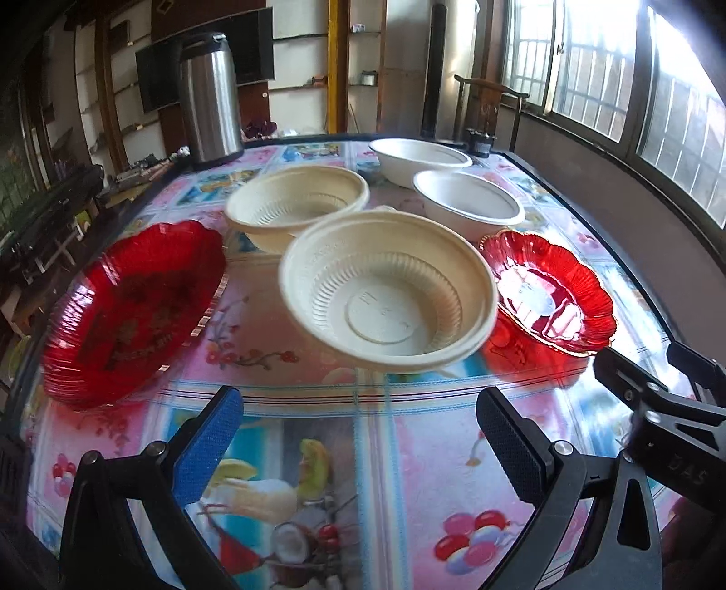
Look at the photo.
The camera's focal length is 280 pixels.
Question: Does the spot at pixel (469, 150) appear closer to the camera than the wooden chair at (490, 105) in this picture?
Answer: yep

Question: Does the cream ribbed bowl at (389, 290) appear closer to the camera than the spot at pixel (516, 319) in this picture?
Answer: nope

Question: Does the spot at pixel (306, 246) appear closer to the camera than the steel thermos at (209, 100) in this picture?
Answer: yep

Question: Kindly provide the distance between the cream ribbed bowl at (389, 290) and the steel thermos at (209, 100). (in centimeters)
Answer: 52.9

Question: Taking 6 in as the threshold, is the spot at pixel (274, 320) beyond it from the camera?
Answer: yep

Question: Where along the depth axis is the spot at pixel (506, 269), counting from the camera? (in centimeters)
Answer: 25.3

